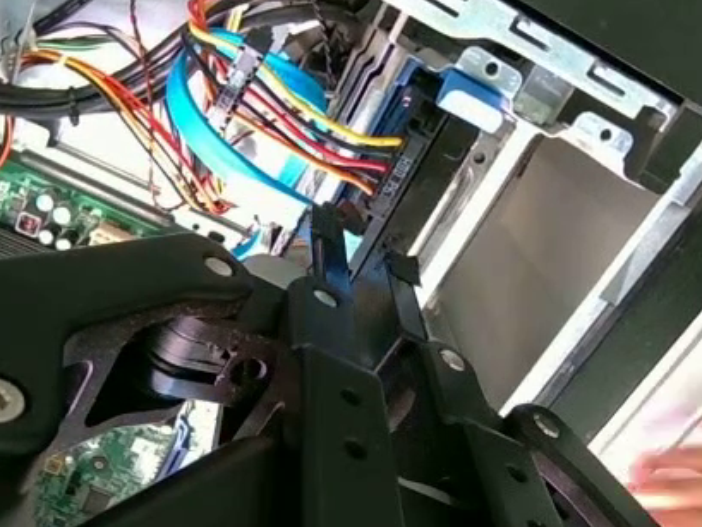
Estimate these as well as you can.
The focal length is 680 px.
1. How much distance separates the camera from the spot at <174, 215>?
Roughly 35 cm from the viewpoint.
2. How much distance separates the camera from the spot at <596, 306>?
Roughly 20 cm from the viewpoint.
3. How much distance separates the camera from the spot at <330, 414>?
Roughly 9 cm from the viewpoint.
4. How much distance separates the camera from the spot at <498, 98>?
Roughly 18 cm from the viewpoint.
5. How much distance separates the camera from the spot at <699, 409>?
Roughly 42 cm from the viewpoint.
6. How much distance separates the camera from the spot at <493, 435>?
Roughly 10 cm from the viewpoint.
